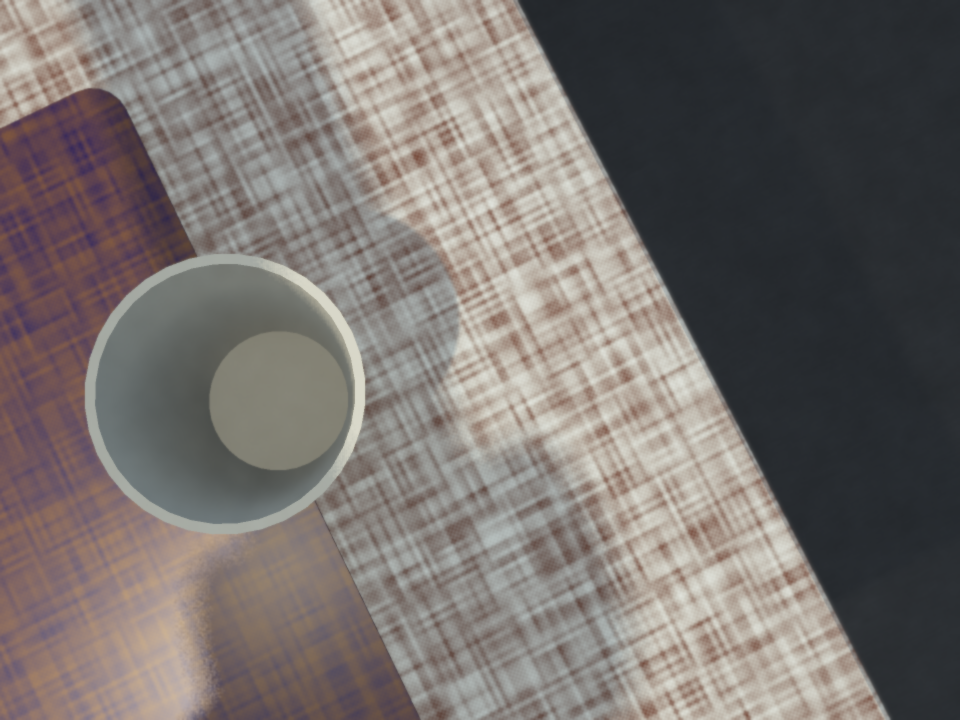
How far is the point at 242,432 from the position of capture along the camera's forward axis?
15.68 inches

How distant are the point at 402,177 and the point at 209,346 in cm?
9.7

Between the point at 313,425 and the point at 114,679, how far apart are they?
4.66 inches

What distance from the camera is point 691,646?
39.9 centimetres

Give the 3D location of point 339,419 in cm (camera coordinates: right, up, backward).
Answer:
(-5.2, -2.2, -39.9)

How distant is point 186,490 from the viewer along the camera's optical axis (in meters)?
0.337

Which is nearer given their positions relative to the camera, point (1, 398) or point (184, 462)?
point (184, 462)

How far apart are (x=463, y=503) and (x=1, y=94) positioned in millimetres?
235

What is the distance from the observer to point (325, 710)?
39.6cm

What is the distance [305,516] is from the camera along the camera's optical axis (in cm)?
40.0

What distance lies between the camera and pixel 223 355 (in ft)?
1.304

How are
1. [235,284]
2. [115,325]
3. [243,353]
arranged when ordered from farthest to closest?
[243,353]
[235,284]
[115,325]

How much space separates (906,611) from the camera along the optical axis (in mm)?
1289

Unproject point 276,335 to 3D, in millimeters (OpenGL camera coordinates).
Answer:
(-75, 9, -401)

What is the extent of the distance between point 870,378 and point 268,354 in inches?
41.76

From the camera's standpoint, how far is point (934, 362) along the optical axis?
130.8 centimetres

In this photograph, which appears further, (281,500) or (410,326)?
(410,326)
